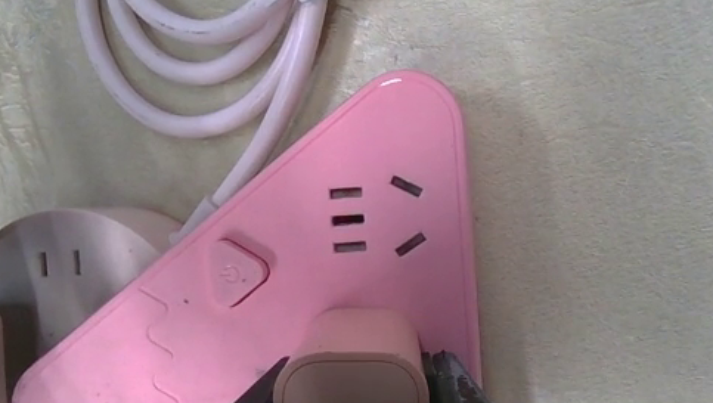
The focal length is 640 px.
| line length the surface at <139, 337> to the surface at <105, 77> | 0.10 m |
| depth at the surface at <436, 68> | 0.17 m |
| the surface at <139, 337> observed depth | 0.15 m |
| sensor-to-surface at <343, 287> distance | 0.15 m |
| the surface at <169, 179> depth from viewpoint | 0.21 m |
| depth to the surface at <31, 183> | 0.24 m |
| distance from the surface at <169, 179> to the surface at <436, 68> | 0.10 m |
